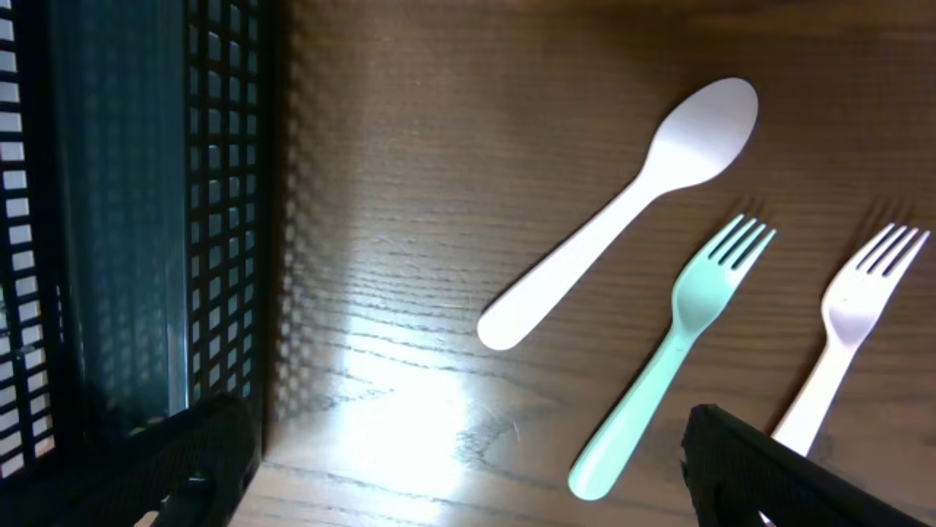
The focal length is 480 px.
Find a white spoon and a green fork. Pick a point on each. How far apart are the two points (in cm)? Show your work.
White spoon: pixel (704, 132), depth ≈ 20.1 cm
Green fork: pixel (717, 270), depth ≈ 21.4 cm
Offset across the image ≈ 6.0 cm
Depth offset = 21.4 - 20.1 = 1.3 cm
Straight-line distance = sqrt(offset across the image^2 + depth offset^2) = sqrt(6.0^2 + 1.3^2) = 6.1 cm
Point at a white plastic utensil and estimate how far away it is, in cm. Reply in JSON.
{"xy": [863, 286], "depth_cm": 21.1}
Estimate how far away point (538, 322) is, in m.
0.23
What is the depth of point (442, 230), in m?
0.22
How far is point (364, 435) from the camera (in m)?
0.25
